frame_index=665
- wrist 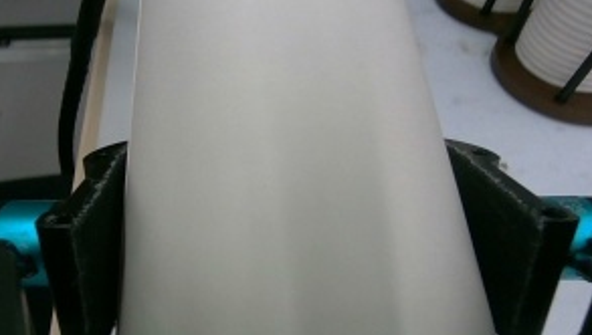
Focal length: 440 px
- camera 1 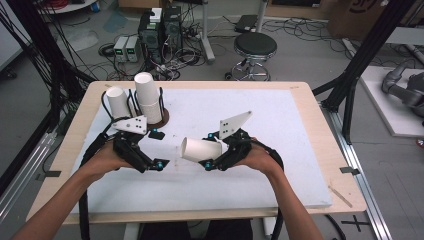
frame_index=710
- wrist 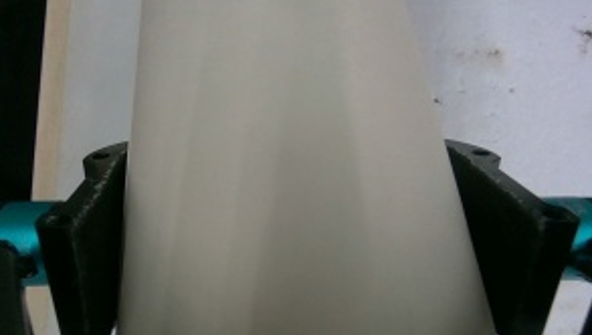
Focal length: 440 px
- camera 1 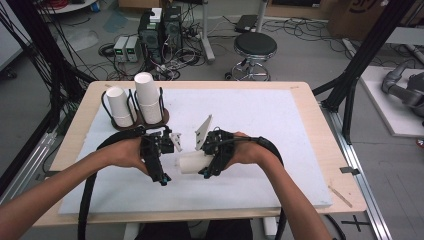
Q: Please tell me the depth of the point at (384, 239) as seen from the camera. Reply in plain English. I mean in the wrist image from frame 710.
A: The point at (384, 239) sits about 78 millimeters away.
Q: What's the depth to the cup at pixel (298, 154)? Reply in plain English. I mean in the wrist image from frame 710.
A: Maybe 80 millimeters.
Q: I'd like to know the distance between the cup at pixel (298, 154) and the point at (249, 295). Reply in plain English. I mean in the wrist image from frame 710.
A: 26 millimeters or so.
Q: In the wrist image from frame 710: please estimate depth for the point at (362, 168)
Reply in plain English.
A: The depth is 81 millimeters.
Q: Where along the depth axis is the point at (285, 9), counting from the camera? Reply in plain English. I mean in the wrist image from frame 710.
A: Maybe 88 millimeters.
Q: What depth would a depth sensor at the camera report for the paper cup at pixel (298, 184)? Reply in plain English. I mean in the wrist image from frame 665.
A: 78 millimeters.
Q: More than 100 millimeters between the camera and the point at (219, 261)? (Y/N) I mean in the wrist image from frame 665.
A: N.
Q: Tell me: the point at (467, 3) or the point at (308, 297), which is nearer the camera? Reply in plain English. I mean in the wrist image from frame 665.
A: The point at (308, 297) is closer.
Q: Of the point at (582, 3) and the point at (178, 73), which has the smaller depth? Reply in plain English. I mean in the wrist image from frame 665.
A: The point at (178, 73).
